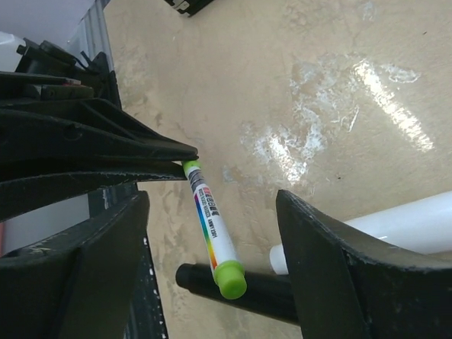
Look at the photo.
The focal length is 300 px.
**Without any mirroring error, which side of the gripper does the white tube at (417, 226) show up on in the camera image, right or left?
A: left
B: right**
B

**To stop the marker at (227, 270) from being pushed sideways into the white tube at (417, 226), which side of the marker at (227, 270) should a stopper go on, right or left, as the camera sees it?
A: left
B: right**
B

**If depth keying removed only the more distant of the white tube at (417, 226) and the marker at (227, 270), would the marker at (227, 270) disappear from the picture?
A: yes
B: no**
B

